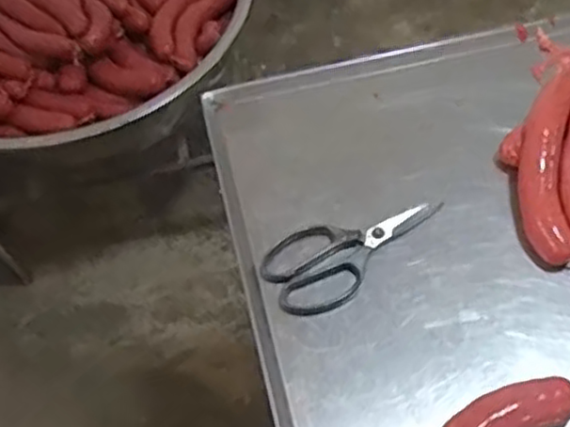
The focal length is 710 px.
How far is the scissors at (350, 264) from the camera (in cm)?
74.3
